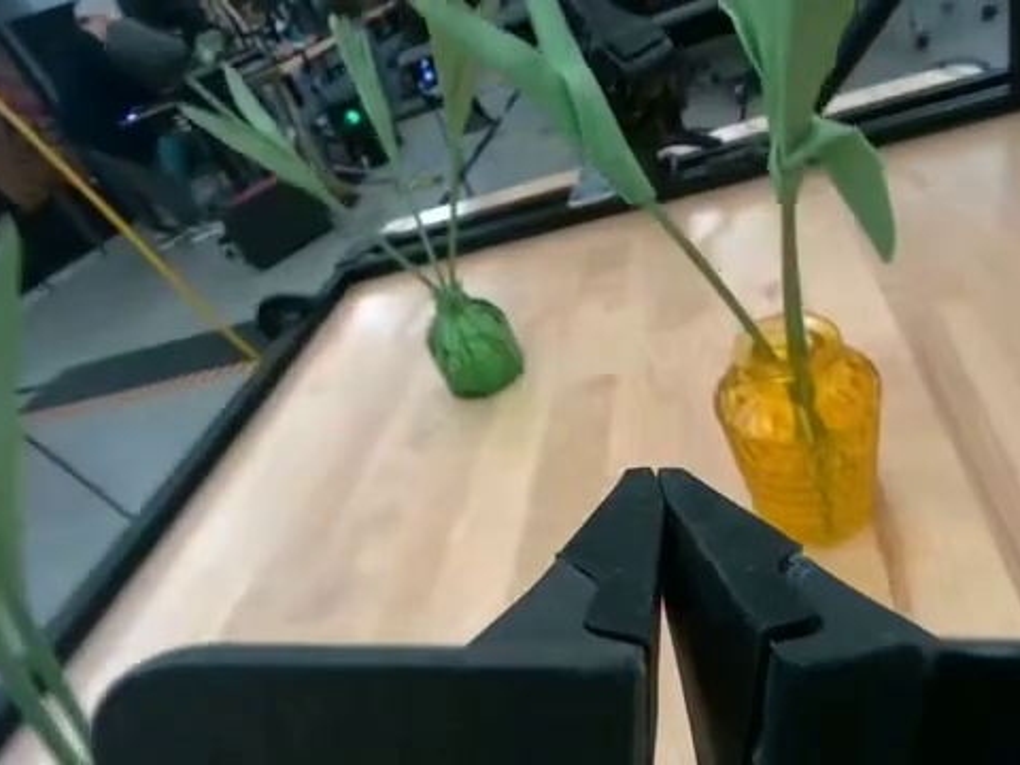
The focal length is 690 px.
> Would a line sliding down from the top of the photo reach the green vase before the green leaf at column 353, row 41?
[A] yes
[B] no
[B] no
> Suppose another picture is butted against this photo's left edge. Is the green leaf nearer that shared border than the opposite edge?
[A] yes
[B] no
[A] yes
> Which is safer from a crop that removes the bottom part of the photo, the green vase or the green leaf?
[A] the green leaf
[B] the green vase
[A] the green leaf
